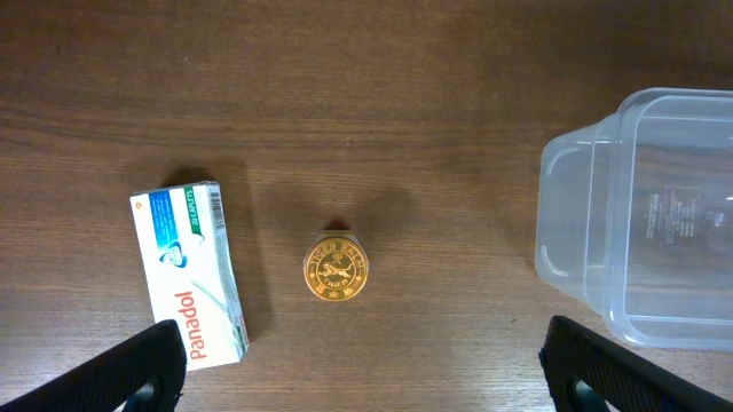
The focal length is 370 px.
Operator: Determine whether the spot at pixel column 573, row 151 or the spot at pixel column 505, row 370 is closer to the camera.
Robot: spot at pixel column 573, row 151
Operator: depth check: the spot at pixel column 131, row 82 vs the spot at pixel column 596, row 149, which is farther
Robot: spot at pixel column 131, row 82
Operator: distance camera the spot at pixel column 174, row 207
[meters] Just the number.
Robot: 0.235
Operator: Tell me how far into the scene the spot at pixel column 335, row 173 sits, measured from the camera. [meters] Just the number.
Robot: 0.274
